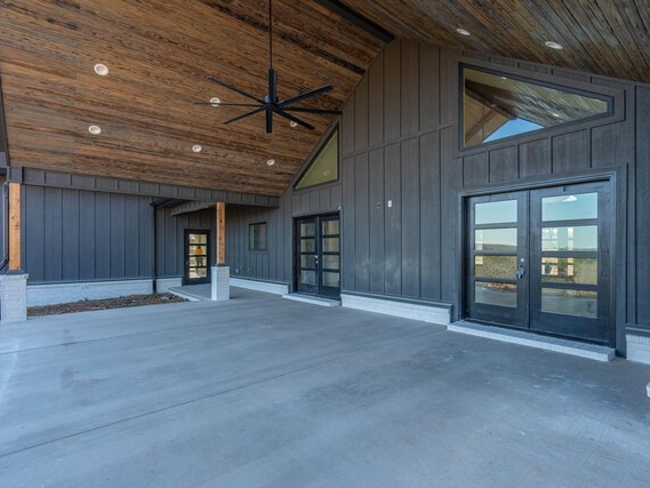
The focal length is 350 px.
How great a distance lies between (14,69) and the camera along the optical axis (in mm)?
4780

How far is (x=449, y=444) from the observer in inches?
88.2

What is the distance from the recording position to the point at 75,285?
9396 millimetres

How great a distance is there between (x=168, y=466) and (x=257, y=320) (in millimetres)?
3988

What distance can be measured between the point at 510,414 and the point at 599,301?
2459 mm

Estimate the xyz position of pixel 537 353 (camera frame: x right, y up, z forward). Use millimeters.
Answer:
(2464, -1275, 4077)

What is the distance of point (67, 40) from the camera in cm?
474

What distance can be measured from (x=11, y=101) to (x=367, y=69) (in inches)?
239

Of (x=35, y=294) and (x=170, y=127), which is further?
(x=35, y=294)

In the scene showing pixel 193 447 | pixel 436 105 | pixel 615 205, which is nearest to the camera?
pixel 193 447

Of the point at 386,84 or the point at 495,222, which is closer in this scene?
the point at 495,222

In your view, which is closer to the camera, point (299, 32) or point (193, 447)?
point (193, 447)

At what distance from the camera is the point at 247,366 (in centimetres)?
365

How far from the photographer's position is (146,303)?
28.9 ft

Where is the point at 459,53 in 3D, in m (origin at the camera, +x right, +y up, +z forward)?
(2.10, 2.97, 5.46)

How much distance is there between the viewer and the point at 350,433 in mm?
2343

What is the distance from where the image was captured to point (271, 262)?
983cm

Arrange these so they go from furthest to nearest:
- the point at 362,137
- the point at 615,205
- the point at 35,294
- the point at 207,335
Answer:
the point at 35,294, the point at 362,137, the point at 207,335, the point at 615,205

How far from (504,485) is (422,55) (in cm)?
622

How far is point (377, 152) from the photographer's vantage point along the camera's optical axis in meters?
6.84

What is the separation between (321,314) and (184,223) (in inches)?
286

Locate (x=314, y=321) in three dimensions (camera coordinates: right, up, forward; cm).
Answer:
(-18, -132, 588)

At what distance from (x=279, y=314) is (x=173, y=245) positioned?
260 inches
